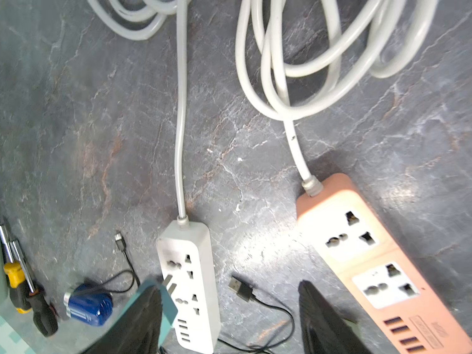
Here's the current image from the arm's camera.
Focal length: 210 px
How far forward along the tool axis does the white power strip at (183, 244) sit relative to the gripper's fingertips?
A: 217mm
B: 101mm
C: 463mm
B
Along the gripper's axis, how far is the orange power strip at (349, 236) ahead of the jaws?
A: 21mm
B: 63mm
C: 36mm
B
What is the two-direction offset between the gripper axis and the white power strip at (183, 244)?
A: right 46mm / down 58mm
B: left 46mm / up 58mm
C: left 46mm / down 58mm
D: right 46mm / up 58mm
C
